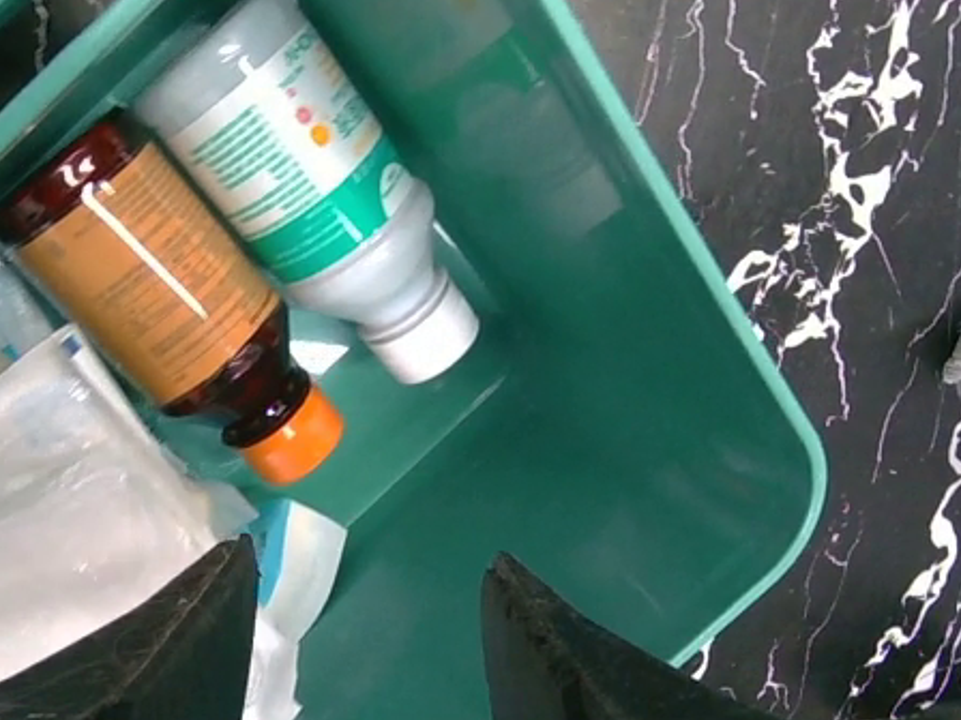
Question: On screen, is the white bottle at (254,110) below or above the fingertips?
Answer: above

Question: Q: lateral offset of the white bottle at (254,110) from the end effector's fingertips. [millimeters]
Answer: left 25 millimeters

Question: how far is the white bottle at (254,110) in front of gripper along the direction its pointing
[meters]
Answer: 0.092 meters

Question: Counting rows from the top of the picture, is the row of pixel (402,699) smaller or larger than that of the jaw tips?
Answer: larger

